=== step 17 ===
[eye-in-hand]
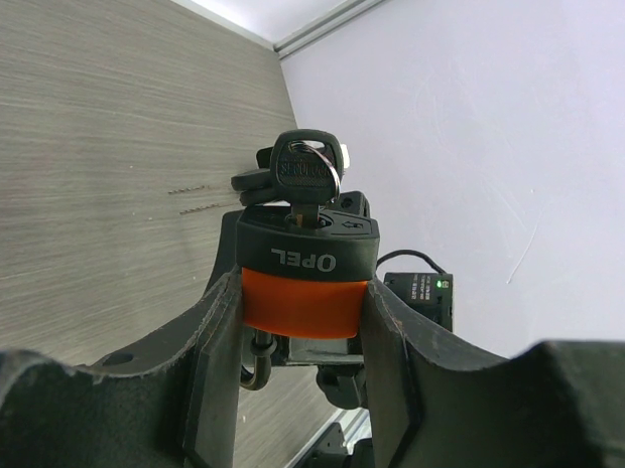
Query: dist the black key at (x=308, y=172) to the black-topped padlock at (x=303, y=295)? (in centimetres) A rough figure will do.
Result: 4 centimetres
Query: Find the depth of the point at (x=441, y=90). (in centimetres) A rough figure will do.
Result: 73 centimetres
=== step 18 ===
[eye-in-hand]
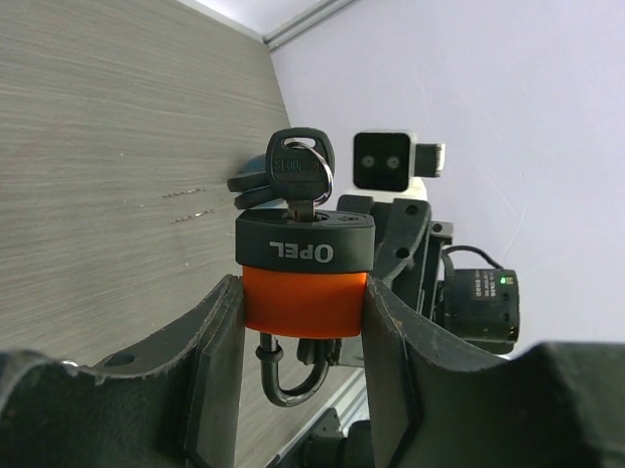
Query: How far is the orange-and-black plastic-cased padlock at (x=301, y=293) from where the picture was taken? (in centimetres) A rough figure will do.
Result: 13 centimetres
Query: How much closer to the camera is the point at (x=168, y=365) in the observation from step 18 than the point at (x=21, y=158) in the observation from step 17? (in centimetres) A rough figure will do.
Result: 30 centimetres
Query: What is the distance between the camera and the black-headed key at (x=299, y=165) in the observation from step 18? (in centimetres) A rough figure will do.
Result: 12 centimetres
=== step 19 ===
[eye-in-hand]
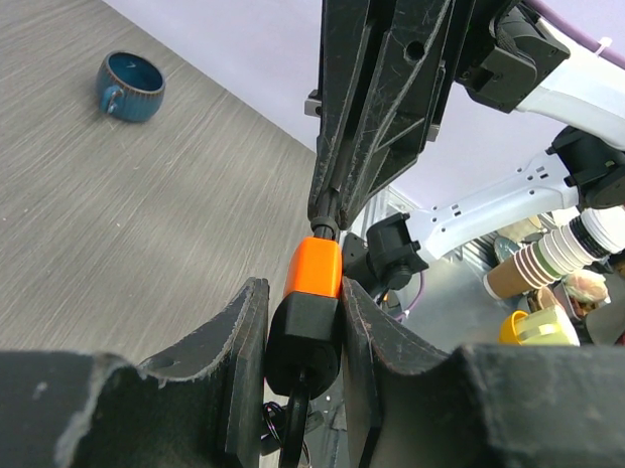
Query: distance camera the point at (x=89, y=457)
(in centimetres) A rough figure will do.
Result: 3 centimetres
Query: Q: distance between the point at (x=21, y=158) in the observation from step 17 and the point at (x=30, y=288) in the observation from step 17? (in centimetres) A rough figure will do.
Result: 12 centimetres
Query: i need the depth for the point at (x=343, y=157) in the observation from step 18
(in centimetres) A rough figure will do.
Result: 84 centimetres
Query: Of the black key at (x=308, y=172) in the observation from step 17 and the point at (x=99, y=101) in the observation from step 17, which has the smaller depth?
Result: the black key at (x=308, y=172) in the observation from step 17
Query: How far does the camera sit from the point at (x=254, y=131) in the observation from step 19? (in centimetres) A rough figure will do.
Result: 71 centimetres
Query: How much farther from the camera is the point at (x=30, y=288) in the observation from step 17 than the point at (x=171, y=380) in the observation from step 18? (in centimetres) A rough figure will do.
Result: 28 centimetres
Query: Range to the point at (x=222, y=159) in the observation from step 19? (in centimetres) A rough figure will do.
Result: 62 centimetres
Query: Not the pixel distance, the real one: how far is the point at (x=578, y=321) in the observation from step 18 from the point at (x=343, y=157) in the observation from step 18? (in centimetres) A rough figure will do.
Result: 53 centimetres
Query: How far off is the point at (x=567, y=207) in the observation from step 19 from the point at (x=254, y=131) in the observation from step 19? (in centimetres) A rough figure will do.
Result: 50 centimetres
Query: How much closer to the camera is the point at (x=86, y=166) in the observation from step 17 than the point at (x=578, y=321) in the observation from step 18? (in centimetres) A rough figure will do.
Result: 26 centimetres
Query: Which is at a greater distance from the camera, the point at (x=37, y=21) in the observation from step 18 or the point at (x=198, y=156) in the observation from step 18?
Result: the point at (x=198, y=156) in the observation from step 18
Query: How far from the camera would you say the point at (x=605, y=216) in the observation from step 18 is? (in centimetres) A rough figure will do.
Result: 64 centimetres
